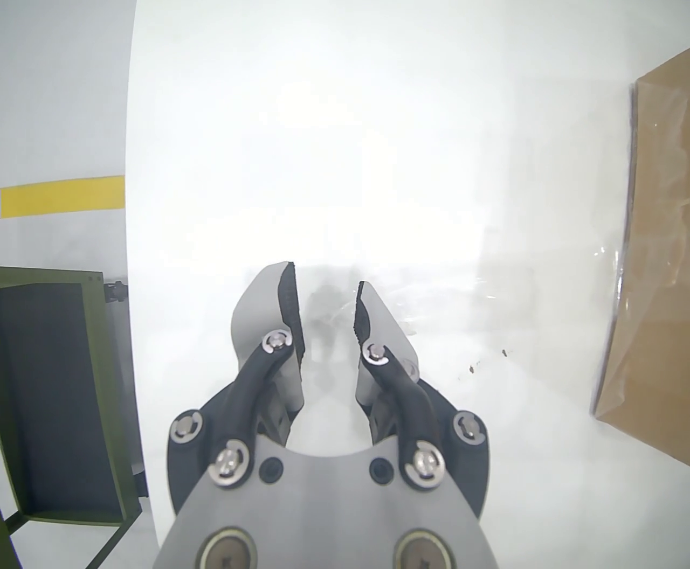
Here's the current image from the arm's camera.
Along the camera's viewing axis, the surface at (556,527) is 16.6 centimetres out.
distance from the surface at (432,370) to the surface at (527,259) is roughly 9.0 centimetres
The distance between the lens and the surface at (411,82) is 14.5 centimetres.
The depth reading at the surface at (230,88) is 14.1 centimetres.
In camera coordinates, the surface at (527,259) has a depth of 15.4 centimetres.
